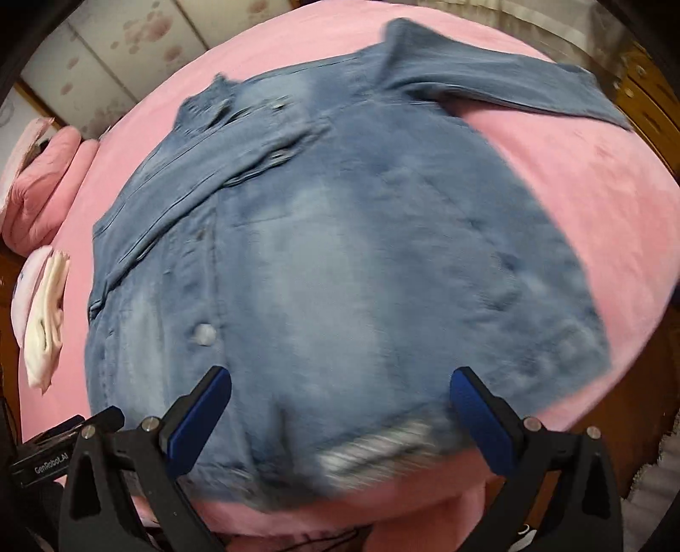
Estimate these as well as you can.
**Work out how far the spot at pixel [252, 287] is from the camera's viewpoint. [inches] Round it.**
about 7 inches

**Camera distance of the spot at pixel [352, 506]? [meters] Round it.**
about 0.13 meters

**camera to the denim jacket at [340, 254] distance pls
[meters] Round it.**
about 0.18 meters

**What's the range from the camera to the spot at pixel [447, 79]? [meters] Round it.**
about 0.20 meters

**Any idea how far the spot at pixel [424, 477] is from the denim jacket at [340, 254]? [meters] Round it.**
about 0.15 meters

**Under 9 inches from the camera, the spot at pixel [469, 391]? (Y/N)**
Y

